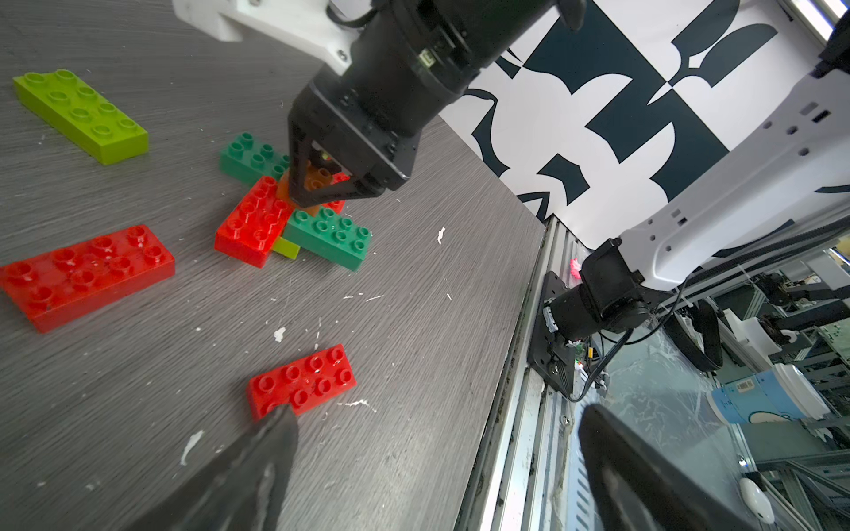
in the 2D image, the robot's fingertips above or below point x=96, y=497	above
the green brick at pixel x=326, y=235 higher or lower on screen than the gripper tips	higher
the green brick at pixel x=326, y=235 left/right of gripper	left
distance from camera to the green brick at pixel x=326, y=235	0.245 m
